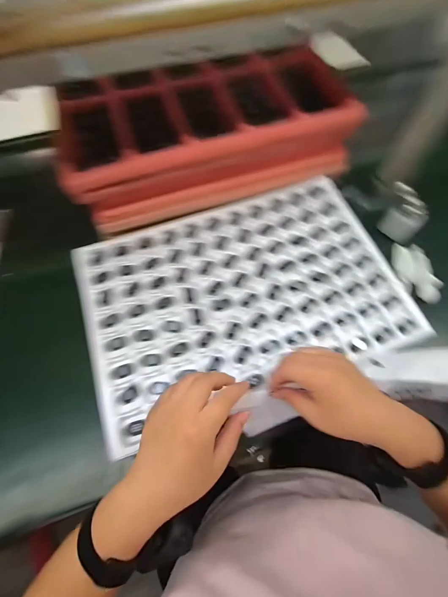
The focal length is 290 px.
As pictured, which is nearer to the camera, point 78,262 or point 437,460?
point 437,460

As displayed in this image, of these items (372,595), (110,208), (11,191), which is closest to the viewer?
(372,595)

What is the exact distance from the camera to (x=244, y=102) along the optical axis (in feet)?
1.665

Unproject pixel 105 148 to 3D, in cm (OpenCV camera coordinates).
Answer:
(-18.6, -23.6, 45.8)

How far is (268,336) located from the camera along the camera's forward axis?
458 mm

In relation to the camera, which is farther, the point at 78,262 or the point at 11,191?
the point at 11,191

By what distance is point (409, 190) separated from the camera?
1.776ft

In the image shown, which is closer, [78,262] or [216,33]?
[216,33]

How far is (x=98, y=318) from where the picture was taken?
0.470 m

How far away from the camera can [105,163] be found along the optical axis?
457mm

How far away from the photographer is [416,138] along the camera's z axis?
21.29 inches

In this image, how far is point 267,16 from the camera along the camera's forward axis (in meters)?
0.308

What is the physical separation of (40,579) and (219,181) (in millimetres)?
592

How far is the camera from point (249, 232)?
0.545 meters

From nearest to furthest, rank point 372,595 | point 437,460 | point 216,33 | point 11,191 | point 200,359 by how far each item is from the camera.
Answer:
point 372,595
point 437,460
point 216,33
point 200,359
point 11,191

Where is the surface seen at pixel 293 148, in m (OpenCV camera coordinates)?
(0.125, -0.267, 0.518)

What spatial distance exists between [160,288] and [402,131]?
0.532 m

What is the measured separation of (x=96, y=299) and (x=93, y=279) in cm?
4.0

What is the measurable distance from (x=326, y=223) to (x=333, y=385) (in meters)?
0.358

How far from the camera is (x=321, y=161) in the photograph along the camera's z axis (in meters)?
0.537

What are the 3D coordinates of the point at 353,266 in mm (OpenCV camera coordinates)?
(230, -57, 516)

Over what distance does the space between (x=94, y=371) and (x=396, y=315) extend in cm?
48.5

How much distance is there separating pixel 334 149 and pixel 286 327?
0.333m
